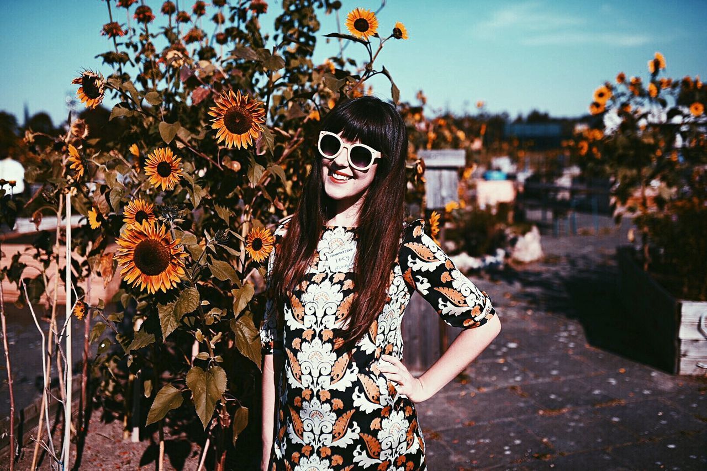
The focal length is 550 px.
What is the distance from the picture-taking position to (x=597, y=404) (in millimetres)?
3791

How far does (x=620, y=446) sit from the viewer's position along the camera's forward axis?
10.4ft

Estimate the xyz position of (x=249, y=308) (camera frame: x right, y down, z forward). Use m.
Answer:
(-0.39, 0.27, 2.04)

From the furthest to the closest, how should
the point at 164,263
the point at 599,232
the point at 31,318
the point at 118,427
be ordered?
1. the point at 599,232
2. the point at 31,318
3. the point at 118,427
4. the point at 164,263

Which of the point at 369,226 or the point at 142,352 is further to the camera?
the point at 142,352

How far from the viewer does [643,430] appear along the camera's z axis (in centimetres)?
338

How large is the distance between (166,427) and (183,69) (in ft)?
6.23

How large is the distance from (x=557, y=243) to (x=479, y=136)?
8.98 ft

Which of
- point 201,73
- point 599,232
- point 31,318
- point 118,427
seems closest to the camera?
point 201,73

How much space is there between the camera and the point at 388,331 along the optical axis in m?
1.54

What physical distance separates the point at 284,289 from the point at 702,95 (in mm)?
5211

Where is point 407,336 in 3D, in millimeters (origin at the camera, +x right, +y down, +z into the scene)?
(402, 754, 4109)

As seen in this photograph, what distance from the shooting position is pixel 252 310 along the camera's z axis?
2119 millimetres

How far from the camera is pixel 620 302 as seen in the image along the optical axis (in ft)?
21.4

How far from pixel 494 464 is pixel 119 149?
2523 mm

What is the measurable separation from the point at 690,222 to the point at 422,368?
8.86ft

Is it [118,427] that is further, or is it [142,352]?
[118,427]

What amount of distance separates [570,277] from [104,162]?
23.4 feet

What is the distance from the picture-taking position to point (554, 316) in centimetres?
602

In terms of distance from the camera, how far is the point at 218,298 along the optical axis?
7.92 ft

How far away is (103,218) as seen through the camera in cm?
208

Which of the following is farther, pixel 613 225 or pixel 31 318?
pixel 613 225

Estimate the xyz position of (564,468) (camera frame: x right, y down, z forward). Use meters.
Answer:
(1.13, 1.24, 2.94)
